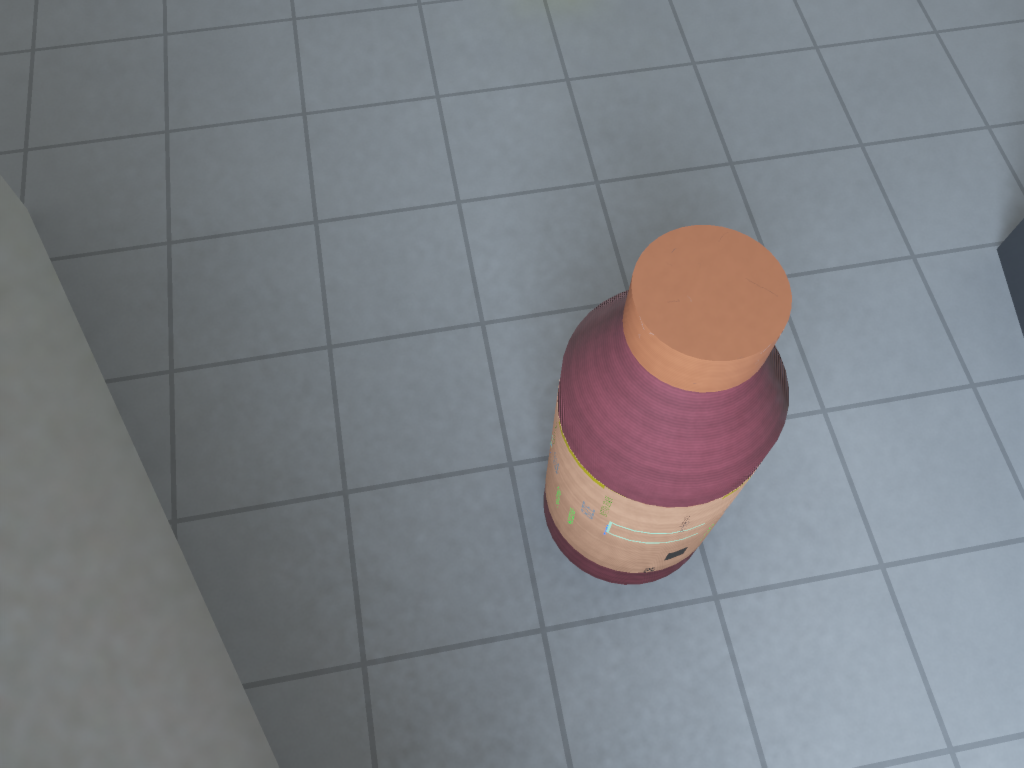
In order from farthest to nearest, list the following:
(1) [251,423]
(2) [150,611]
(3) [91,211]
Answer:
1. (3) [91,211]
2. (1) [251,423]
3. (2) [150,611]

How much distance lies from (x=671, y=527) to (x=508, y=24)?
9.70 inches

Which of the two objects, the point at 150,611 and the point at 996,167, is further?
the point at 996,167

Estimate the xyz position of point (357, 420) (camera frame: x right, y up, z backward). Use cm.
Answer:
(-5.1, -1.2, -28.8)

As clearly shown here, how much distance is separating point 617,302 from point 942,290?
18.0 centimetres

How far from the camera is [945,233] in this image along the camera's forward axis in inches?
12.77

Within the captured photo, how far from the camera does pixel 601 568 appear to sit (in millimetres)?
255

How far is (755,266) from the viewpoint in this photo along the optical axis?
167 mm

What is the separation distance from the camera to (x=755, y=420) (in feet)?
0.598

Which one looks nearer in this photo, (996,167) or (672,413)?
(672,413)

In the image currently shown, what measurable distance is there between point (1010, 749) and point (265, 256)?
28.2 cm

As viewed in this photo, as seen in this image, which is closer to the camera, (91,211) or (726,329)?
(726,329)

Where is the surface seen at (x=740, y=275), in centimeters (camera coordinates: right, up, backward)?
(4.3, 2.1, -16.6)

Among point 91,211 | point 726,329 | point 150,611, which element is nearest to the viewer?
point 726,329

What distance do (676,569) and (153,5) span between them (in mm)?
314

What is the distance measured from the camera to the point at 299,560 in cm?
26.7

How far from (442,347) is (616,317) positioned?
125 millimetres

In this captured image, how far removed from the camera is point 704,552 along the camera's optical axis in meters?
0.270

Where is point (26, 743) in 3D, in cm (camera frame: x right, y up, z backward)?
(-6.0, -4.4, -10.8)

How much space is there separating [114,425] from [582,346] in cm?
15.8

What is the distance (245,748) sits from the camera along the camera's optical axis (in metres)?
0.216

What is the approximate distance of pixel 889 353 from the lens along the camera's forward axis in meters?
0.302

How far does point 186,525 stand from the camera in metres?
0.272
